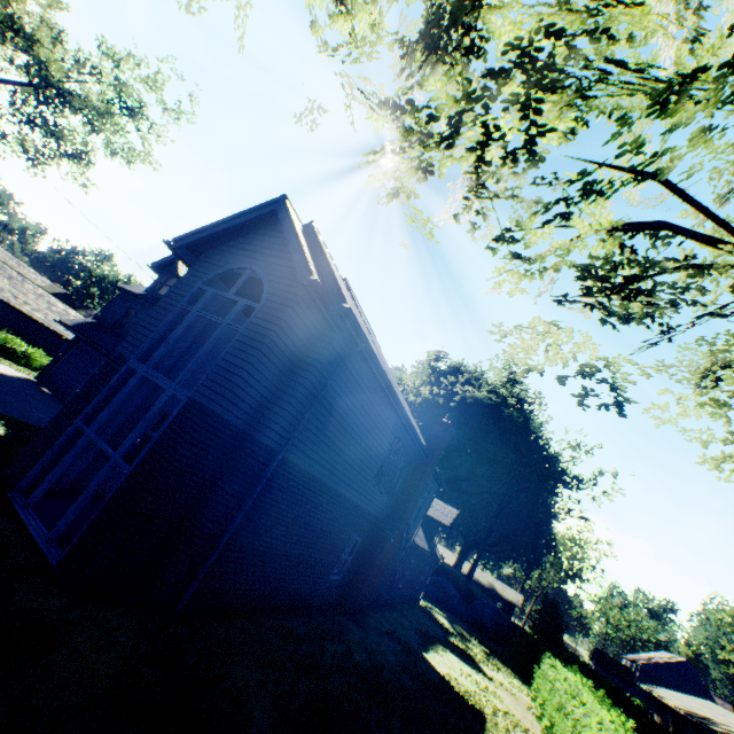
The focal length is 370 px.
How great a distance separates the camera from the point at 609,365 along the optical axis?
3199 millimetres

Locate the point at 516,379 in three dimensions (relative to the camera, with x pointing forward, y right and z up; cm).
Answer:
(5069, 2067, -166)

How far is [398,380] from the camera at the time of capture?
219 ft

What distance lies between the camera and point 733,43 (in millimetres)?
3410

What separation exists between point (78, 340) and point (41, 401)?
6.22 metres

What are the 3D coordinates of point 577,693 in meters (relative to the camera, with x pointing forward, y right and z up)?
(12.84, 7.36, -11.41)

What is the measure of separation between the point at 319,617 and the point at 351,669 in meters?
2.27

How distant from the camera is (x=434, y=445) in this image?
16.5m

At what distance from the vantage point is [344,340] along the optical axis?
353 inches

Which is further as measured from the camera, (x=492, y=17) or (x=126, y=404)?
(x=126, y=404)

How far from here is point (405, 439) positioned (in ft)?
47.4

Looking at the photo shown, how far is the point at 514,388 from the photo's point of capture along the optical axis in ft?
168

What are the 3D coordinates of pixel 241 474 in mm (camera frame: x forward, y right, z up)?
(7535, -2578, -2202)

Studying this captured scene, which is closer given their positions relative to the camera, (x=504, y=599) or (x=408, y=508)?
(x=408, y=508)

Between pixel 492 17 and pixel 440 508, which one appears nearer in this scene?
pixel 492 17

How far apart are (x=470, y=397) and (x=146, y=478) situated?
148ft

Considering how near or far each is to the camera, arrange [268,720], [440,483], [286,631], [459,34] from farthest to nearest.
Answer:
[440,483] > [286,631] > [268,720] > [459,34]

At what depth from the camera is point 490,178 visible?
4.43 m

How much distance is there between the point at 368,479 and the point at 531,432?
149 ft

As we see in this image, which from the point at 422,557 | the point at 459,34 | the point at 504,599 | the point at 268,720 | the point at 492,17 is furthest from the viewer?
the point at 504,599

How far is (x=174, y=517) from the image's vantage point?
714cm

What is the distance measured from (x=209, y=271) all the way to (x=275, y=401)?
4200mm

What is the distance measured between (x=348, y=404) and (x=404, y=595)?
60.7ft
